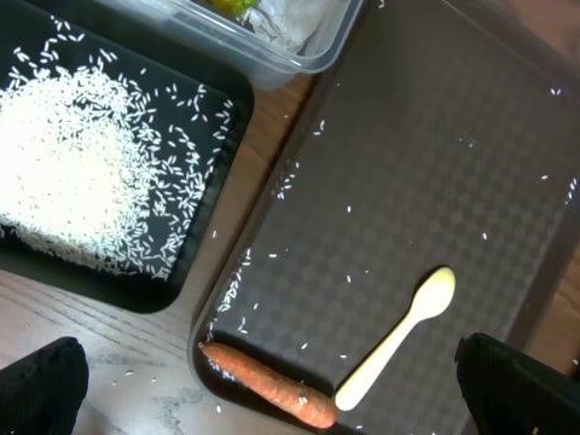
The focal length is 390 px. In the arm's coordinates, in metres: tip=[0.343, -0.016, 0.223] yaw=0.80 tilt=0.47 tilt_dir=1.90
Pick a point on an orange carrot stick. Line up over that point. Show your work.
Orange carrot stick: pixel (296, 398)
Where the gripper would land: (202, 247)
Gap right in the picture: about 0.077 m
Gap up in the picture: about -0.125 m
Picture right, in the arm's axes = (cos(yaw), sin(yaw)) = (cos(0.80), sin(0.80)) = (0.697, 0.717)
Picture up, in the arm's axes = (-sin(yaw), cos(yaw)) = (-0.717, 0.697)
Move = gap right * picture right + gap up * picture up = 0.077 * (0.697, 0.717) + (-0.125) * (-0.717, 0.697) = (0.143, -0.032) m
Target = tip + move = (0.343, -0.016) + (0.143, -0.032) = (0.486, -0.048) m
Distance to move = sqrt(0.143^2 + (-0.032)^2) = 0.147 m
Lined up already (within 0.02 m)? 0.147 >= 0.02, so no
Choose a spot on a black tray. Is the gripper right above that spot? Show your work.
Black tray: pixel (457, 112)
Where the gripper would land: (202, 247)
Gap right in the picture: about 0.230 m
Gap up in the picture: about 0.122 m
Picture right, in the arm's axes = (cos(yaw), sin(yaw)) = (cos(0.80), sin(0.80)) = (0.697, 0.717)
Picture up, in the arm's axes = (-sin(yaw), cos(yaw)) = (-0.717, 0.697)
Move = gap right * picture right + gap up * picture up = 0.230 * (0.697, 0.717) + 0.122 * (-0.717, 0.697) = (0.073, 0.250) m
Target = tip + move = (0.343, -0.016) + (0.073, 0.250) = (0.416, 0.234) m
Distance to move = sqrt(0.073^2 + 0.250^2) = 0.260 m
Lined up (within 0.02 m)? 0.260 >= 0.02, so no
